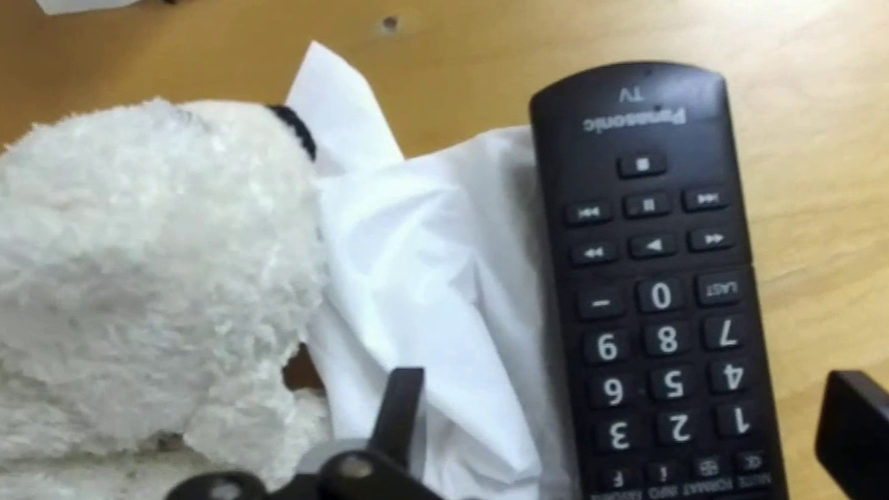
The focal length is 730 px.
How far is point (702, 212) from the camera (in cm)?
17.9
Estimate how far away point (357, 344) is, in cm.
18.1
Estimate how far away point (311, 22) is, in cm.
20.6
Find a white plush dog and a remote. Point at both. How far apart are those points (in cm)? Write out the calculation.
White plush dog: at (73, 311), depth ≈ 12.4 cm
Remote: at (681, 473), depth ≈ 17.3 cm
Gap across the image ≈ 12.2 cm
Depth gap = 17.3 - 12.4 = 4.9 cm
Straight-line distance = √(gap across the image² + depth gap²) = √(12.2² + 4.9²) = 13.1 cm
